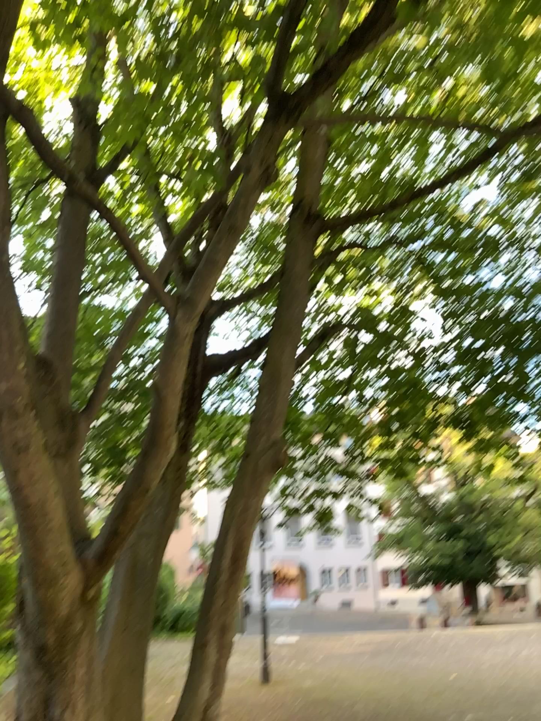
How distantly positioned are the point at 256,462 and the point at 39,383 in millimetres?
1533

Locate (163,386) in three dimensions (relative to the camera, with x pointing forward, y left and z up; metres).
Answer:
(2.84, 0.50, -0.16)

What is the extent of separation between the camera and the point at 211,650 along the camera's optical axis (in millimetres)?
3609

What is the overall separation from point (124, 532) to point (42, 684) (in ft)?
3.31

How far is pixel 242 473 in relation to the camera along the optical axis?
149 inches

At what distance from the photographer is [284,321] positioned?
3.98 metres

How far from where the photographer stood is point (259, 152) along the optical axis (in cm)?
272

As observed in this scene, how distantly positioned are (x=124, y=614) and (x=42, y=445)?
53.3 inches

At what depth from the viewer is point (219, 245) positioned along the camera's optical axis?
2.77m

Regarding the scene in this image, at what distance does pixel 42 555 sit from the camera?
117 inches

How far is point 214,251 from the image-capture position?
9.12 feet

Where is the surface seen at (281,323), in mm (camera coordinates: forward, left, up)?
(3979, -82, 191)

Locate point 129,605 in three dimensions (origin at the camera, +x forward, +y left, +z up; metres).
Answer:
(3.53, 0.82, -1.48)

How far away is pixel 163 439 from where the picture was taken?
9.42 ft

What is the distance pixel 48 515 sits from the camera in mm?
2848
